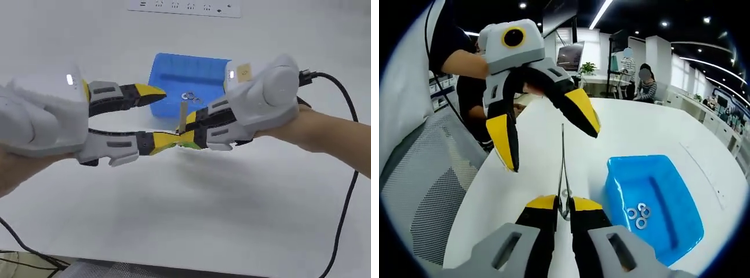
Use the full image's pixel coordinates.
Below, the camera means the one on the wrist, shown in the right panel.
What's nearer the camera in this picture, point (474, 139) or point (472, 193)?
Point (472, 193).
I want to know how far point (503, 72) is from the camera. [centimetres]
Approximately 11.8 cm.
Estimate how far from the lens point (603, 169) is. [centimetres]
Approximately 22.0 cm.
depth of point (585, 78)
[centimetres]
Approximately 192.7 cm.
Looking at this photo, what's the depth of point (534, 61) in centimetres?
Approximately 13.0 cm.
